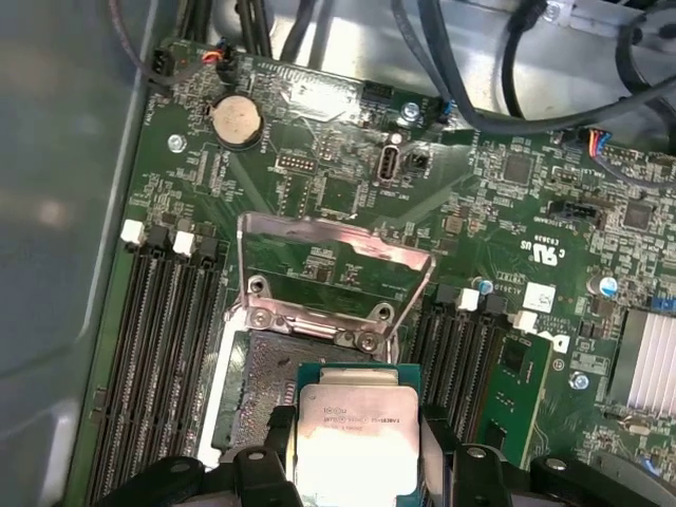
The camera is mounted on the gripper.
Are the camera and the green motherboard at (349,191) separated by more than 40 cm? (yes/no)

no

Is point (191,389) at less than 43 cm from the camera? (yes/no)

yes

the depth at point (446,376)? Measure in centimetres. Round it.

18

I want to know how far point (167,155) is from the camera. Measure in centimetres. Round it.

18

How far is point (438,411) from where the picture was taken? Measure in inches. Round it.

6

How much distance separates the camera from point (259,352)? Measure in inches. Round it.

7

